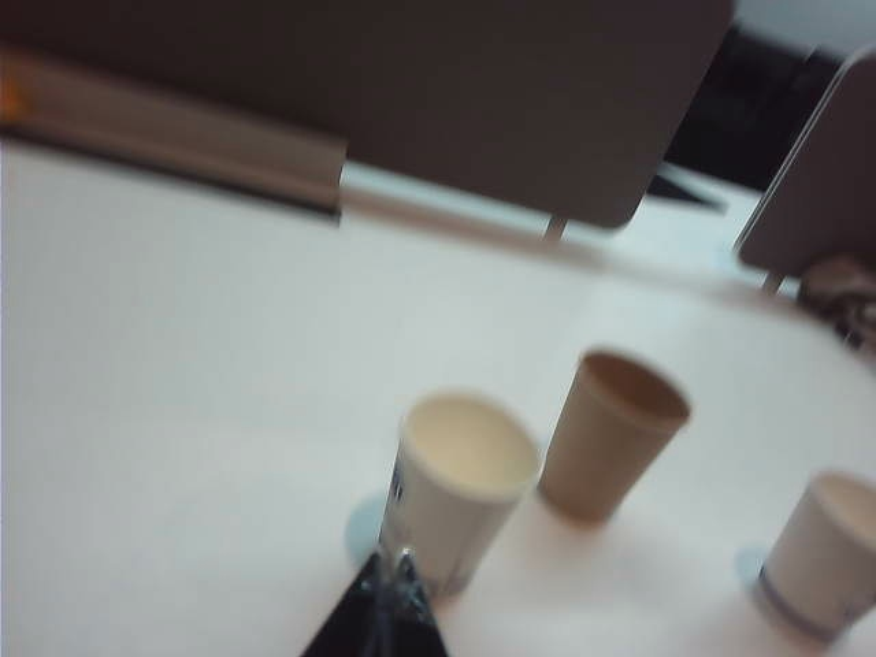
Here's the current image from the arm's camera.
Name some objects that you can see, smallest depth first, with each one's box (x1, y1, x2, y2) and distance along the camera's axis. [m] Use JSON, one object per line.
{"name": "white paper cup", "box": [379, 393, 541, 595], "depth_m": 0.345}
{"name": "brown paper cup", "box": [539, 350, 690, 520], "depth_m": 0.355}
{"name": "white paper cup", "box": [761, 472, 876, 639], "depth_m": 0.360}
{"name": "gray desk divider panel", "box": [0, 0, 732, 227], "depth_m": 0.786}
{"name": "gray desk divider panel", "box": [738, 49, 876, 276], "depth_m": 0.930}

